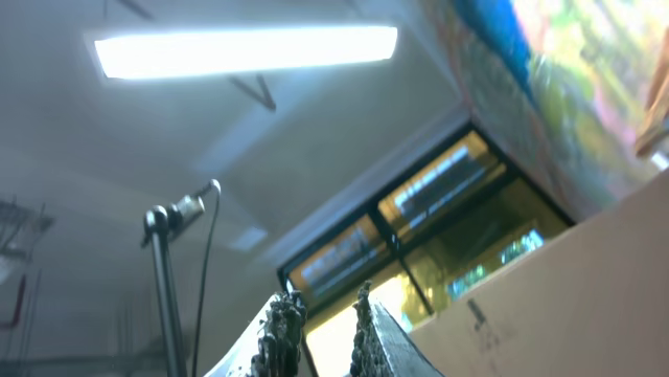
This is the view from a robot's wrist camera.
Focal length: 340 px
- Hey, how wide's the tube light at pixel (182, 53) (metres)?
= 0.16
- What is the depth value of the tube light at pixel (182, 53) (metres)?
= 1.30
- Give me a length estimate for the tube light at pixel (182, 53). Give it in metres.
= 1.23
